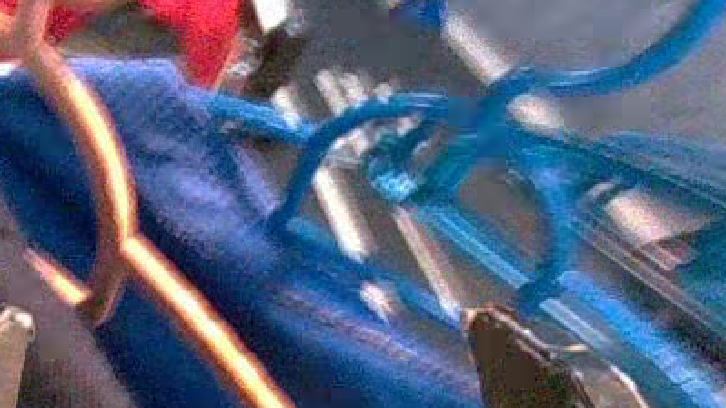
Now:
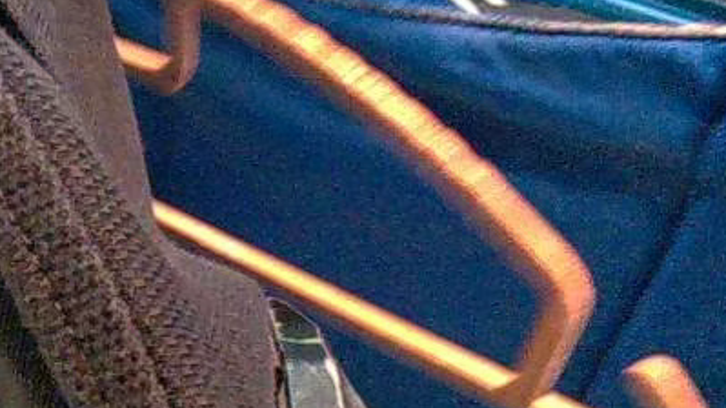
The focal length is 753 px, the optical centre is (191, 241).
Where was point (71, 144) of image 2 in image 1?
moved
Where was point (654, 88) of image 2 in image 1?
out of view
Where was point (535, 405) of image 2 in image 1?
out of view
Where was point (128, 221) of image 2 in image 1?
moved
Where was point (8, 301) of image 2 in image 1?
on the gripper
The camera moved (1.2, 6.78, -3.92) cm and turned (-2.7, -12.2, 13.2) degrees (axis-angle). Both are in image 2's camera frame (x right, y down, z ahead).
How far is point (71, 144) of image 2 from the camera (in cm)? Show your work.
Same point in image 1: it moved, so can't triangulate
Estimated depth ~ 6.3 cm
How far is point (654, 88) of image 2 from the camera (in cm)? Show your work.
Same point in image 1: out of view, so can't triangulate
Estimated depth ~ 16.7 cm
